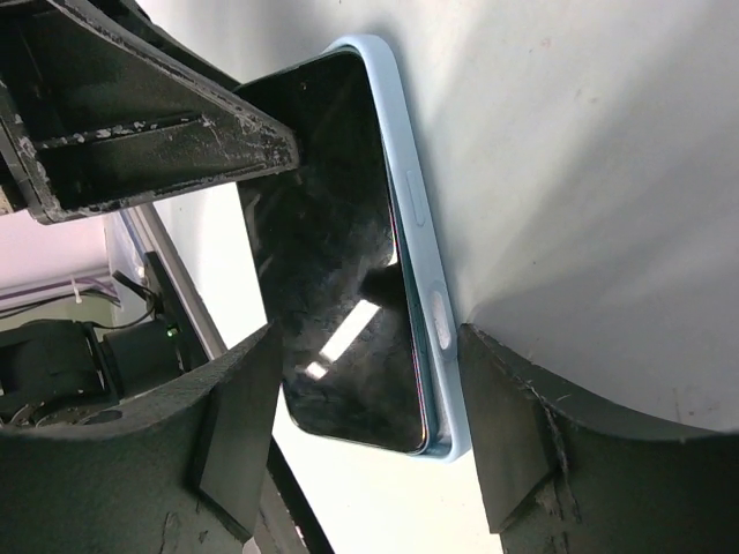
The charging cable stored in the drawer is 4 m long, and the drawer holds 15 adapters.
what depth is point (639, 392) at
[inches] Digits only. 4.3
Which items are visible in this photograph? The photograph shows a phone, a phone case, dark gripper parts, and some cables and equipment in the background.
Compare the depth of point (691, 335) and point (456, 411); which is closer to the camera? point (691, 335)
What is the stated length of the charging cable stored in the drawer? 4 m
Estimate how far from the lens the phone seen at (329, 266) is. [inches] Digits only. 6.6
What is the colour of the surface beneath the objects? White or off-white
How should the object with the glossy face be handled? It should be gripped gently by its edges to avoid cracking or scratching the glass.
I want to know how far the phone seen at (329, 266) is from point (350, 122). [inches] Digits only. 2.0
